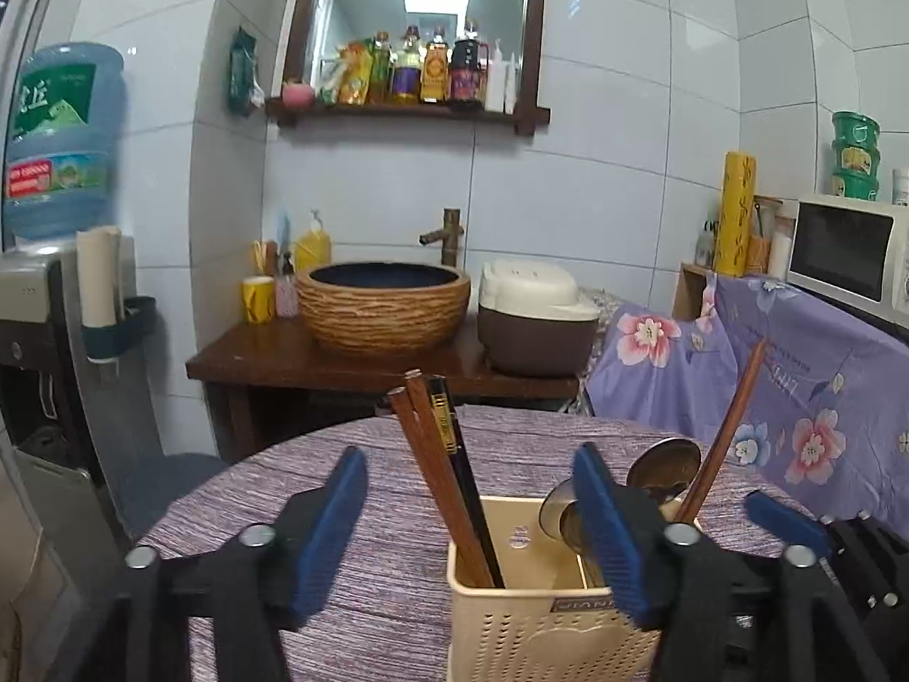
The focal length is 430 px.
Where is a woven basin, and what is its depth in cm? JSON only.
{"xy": [383, 307], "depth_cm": 76.1}
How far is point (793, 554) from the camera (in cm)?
6.5
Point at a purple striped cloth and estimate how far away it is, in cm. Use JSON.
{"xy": [366, 676], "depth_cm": 23.4}
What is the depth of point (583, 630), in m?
0.180
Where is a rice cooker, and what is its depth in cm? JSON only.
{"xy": [533, 314], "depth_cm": 72.9}
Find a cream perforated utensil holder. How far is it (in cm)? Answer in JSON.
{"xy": [540, 648], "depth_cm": 18.6}
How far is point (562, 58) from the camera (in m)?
1.012
